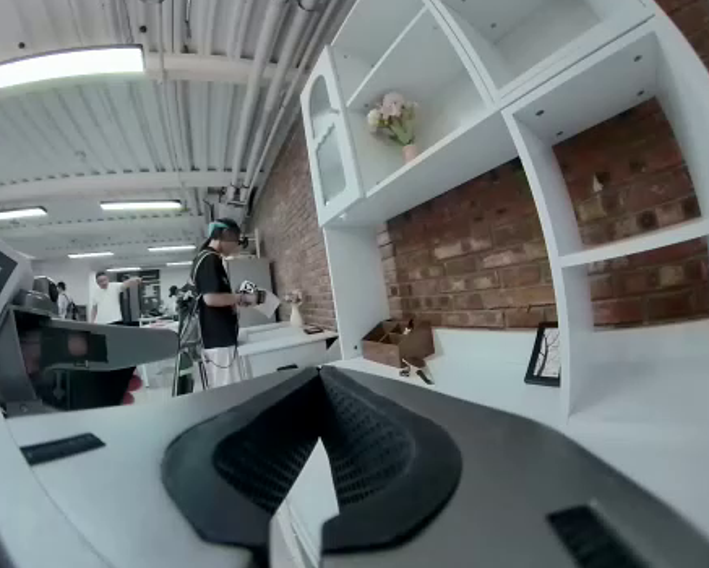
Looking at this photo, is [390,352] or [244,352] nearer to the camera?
[390,352]

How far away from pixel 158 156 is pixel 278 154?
64.15 inches

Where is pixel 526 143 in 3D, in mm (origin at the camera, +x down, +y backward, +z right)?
(-207, -311, 277)

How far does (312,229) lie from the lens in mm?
1783

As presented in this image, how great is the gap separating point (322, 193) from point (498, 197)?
1.938 ft

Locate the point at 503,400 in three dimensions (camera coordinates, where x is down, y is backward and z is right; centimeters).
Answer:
(24.5, -46.6, 31.1)

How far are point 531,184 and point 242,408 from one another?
0.43 m

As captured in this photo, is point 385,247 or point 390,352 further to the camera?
point 385,247

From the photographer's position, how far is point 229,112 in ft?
6.22

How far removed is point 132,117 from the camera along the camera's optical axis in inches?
57.62

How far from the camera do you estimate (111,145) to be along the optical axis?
5.507 ft

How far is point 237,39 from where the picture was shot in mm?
1128

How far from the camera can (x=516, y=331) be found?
1.967 feet

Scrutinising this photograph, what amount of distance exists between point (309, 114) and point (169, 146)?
8.007ft

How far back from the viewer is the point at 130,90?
1171 millimetres

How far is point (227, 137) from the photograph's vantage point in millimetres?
2284

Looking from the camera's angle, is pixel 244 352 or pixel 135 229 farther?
pixel 135 229

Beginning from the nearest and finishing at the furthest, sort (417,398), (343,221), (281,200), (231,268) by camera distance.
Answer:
(417,398) → (343,221) → (281,200) → (231,268)

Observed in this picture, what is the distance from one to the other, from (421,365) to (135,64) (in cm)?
216.9

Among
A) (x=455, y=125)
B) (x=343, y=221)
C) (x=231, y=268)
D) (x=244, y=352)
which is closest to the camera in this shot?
(x=455, y=125)

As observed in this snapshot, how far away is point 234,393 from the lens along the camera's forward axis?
83 mm

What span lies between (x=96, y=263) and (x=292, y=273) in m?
3.84

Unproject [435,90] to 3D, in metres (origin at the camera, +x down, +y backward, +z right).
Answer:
(-0.596, -0.622, 0.276)
